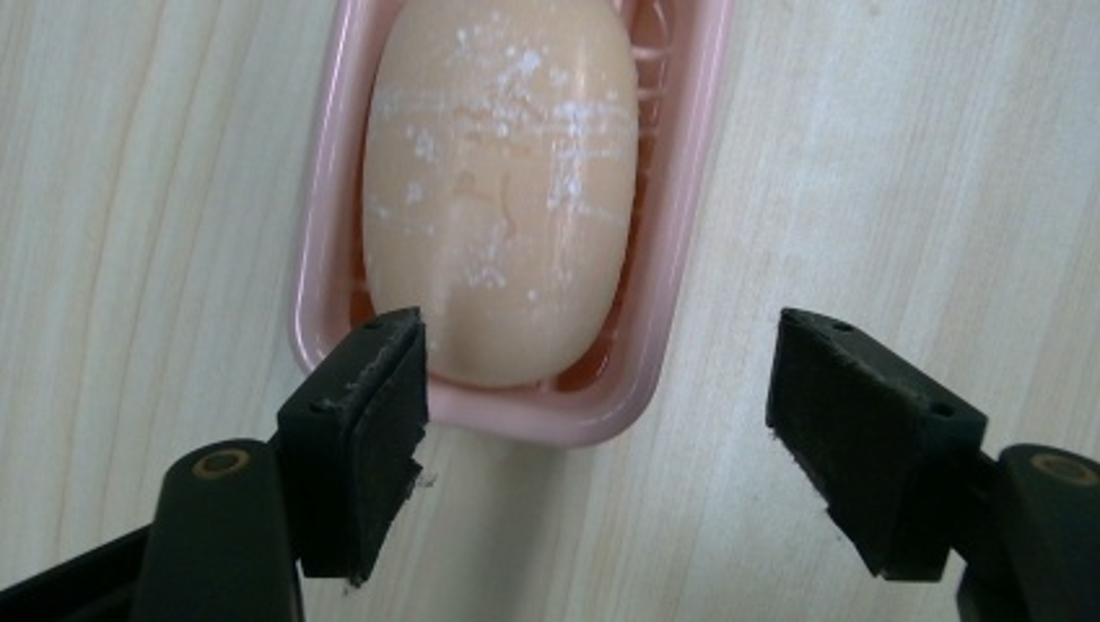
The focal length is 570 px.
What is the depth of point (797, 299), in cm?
15.7
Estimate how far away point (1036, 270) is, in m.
0.157
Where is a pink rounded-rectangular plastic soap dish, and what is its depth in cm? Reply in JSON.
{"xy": [572, 410], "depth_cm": 12.8}
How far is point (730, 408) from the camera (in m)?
0.158
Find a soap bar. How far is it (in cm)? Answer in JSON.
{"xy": [502, 151], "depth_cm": 11.1}
